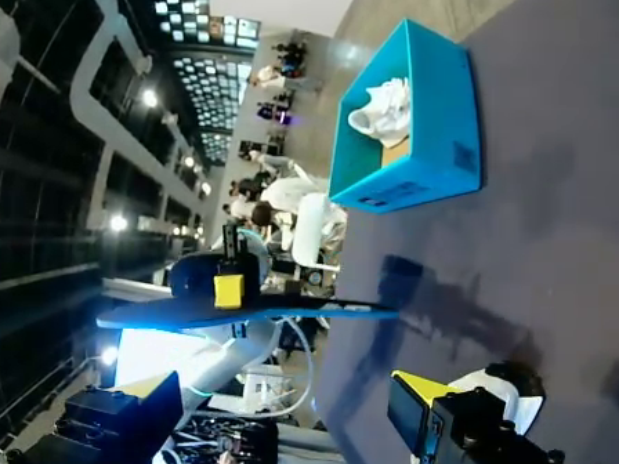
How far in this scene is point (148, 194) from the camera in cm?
683.7

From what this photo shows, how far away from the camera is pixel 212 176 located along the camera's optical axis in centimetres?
724.2

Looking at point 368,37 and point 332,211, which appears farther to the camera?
point 368,37

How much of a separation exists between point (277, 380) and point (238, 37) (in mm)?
7493

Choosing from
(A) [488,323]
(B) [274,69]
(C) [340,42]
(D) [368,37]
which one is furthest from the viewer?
(B) [274,69]

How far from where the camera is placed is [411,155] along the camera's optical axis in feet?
1.20

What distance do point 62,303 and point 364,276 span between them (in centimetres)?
611.8

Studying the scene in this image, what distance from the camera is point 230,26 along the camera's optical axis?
548.7 centimetres

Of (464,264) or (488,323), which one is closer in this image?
(488,323)

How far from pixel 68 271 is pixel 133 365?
4.56 m

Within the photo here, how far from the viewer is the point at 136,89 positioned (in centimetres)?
541.2

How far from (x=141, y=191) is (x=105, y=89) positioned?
116.63 inches

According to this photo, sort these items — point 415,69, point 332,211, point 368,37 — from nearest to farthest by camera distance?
point 415,69, point 332,211, point 368,37

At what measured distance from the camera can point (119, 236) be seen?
596.8 cm

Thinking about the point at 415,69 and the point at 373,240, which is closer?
the point at 415,69

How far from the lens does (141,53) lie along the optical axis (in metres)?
5.09

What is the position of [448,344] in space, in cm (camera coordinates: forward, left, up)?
(40.0, -22.5, -17.1)

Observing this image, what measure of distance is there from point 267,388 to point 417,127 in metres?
4.44

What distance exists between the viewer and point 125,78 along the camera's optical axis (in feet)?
16.04

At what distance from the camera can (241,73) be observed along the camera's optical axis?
6670 mm

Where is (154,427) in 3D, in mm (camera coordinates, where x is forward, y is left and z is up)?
(74, 54, -67)

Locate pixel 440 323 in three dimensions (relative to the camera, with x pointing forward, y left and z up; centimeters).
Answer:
(43.4, -22.1, -14.6)

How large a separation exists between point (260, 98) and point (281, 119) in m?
0.82
